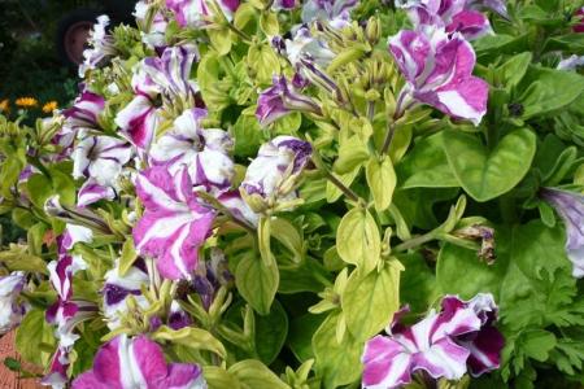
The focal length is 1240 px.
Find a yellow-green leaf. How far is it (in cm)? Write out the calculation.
Pixel: (380, 182)
Edges: (375, 157), (384, 209)
Apparent span = sqrt((384 - 375)**2 + (209 - 157)**2) = 53 px
Real span ~ 2.9 cm
Depth = focal length * real span / apparent span = 1240 * 2.9 / 53 = 67.8 cm
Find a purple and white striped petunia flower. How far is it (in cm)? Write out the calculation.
Pixel: (170, 221)
Edges: (161, 166), (181, 278)
Apparent span = sqrt((181 - 161)**2 + (278 - 166)**2) = 114 px
Real span ~ 6.0 cm
Depth = focal length * real span / apparent span = 1240 * 6.0 / 114 = 65.3 cm
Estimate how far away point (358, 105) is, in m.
0.72
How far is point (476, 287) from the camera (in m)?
0.69
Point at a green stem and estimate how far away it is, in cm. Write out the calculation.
Pixel: (415, 241)
Edges: (393, 250), (436, 234)
Apparent span = sqrt((436 - 393)**2 + (250 - 234)**2) = 46 px
Real span ~ 2.6 cm
Depth = focal length * real span / apparent span = 1240 * 2.6 / 46 = 70.1 cm
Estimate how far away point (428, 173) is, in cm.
69.2
